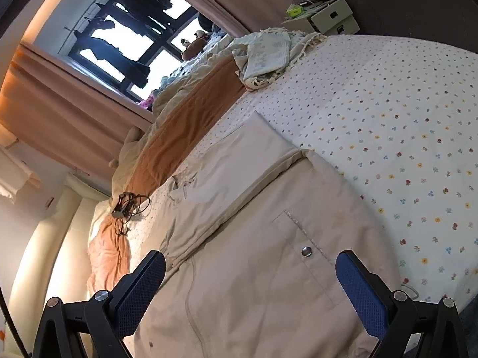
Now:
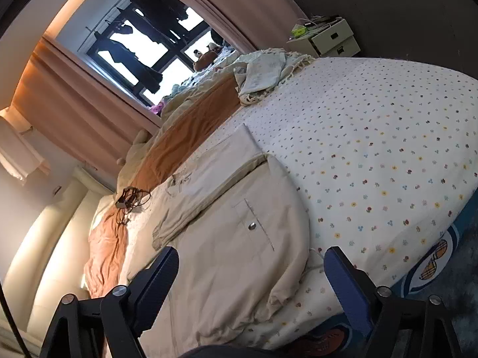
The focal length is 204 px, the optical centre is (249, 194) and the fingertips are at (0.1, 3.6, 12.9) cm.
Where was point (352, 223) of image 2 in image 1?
[439, 244]
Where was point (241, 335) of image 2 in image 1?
out of view
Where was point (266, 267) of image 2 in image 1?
[342, 310]
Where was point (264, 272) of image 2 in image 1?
[342, 318]
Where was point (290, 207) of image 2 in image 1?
[370, 228]
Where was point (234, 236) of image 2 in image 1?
[282, 264]
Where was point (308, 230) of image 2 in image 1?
[392, 257]
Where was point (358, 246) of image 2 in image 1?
[447, 272]
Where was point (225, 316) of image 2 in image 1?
out of view
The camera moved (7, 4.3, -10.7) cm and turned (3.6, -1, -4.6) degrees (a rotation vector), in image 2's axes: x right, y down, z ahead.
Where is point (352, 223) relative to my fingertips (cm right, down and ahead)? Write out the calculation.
Same point in image 1: (439, 244)
Lens distortion: too large to triangulate
Depth by eye ≈ 24.5 cm
Right of the camera ≈ 13.6 cm
Down from the camera ≈ 3.8 cm
Offset = (right, down, depth) - fingertips = (13.6, 3.8, 24.5) - (0.1, 3.6, 12.9) = (13.5, 0.2, 11.6) cm
Between the fingers? no
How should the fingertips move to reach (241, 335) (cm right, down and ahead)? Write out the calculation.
Same point in image 1: out of view, so can't triangulate
Depth by eye ≈ 25.5 cm
Right of the camera ≈ -1.2 cm
Down from the camera ≈ 21.3 cm
Offset = (right, down, depth) - fingertips = (-1.2, 21.3, 25.5) - (0.1, 3.6, 12.9) = (-1.3, 17.7, 12.6) cm
Between the fingers? no
